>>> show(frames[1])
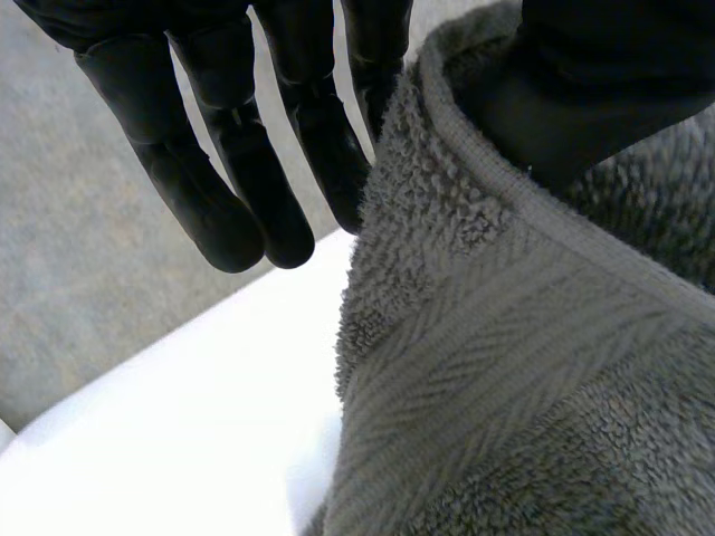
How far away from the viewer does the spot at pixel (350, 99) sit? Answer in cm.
65.4 cm.
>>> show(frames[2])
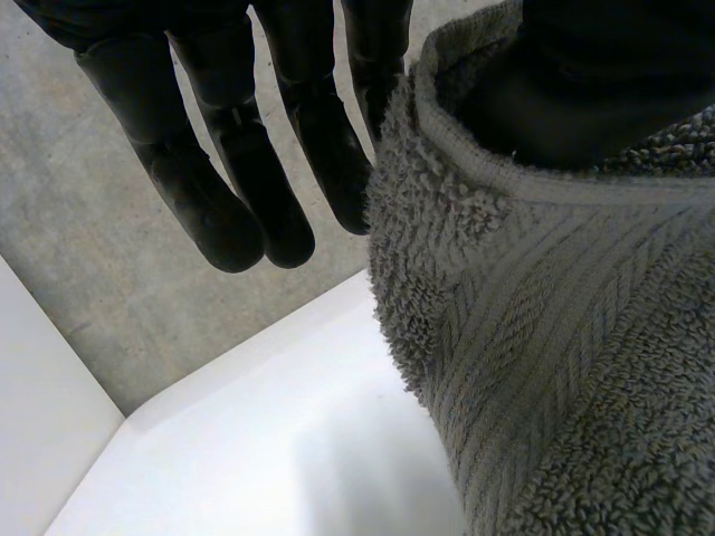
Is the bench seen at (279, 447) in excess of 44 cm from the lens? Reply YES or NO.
NO.
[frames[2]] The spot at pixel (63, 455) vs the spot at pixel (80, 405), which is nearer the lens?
The spot at pixel (63, 455).
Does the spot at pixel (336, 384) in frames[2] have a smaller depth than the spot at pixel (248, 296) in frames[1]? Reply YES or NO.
YES.
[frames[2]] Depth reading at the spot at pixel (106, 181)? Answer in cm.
57.8 cm.
